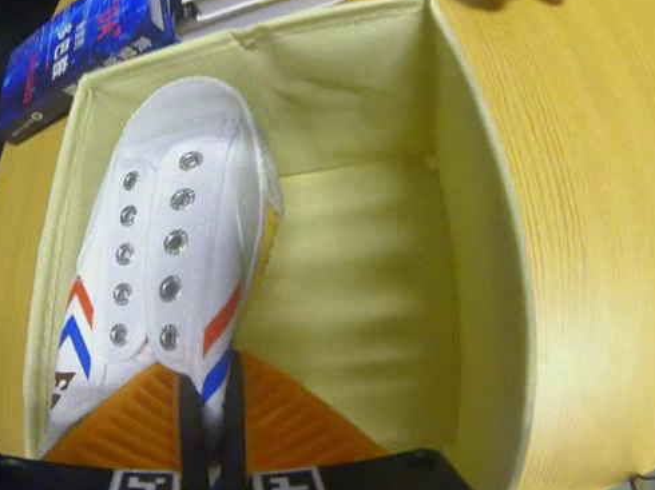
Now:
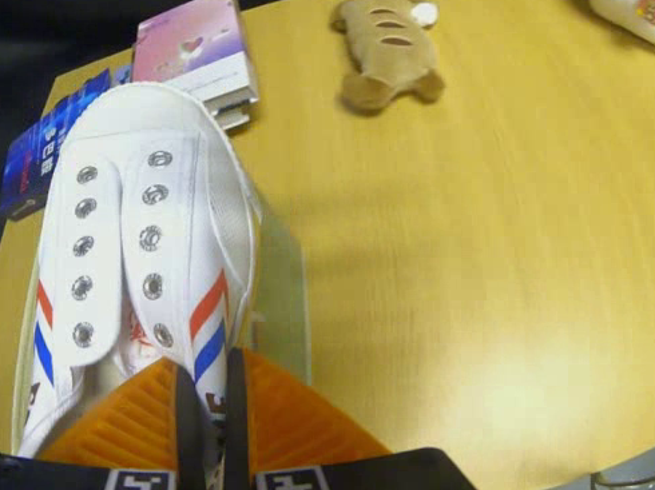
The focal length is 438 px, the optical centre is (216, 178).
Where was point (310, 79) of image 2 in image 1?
out of view
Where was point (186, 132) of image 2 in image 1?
moved
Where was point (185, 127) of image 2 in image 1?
moved
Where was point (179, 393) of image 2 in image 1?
on the gripper
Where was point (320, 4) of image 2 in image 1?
out of view
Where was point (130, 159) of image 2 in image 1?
moved
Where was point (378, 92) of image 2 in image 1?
out of view
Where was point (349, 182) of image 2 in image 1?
[484, 84]
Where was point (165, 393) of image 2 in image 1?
on the gripper
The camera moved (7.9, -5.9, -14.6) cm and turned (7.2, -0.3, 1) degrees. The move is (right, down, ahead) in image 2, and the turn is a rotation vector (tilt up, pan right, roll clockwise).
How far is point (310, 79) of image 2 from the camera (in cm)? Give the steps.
Match in image 1: out of view, so can't triangulate
Depth: about 58.1 cm
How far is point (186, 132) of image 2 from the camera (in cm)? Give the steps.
Match in image 1: it moved, so can't triangulate
Depth: about 16.6 cm
